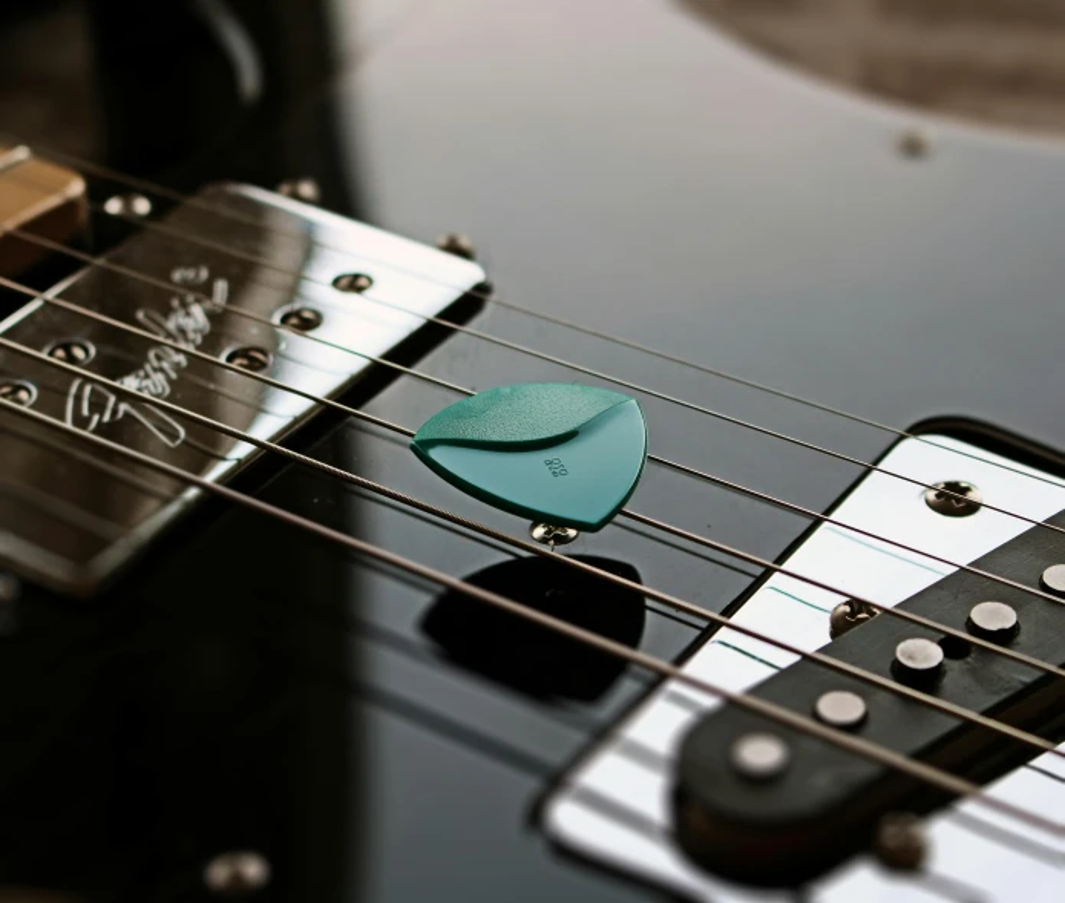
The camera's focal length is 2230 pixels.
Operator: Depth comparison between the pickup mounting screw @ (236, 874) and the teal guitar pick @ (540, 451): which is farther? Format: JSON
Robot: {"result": "teal guitar pick"}
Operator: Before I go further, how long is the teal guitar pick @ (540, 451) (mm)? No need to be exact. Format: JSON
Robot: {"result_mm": 28}
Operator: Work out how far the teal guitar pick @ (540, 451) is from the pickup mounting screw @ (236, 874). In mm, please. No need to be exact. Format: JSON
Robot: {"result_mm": 67}
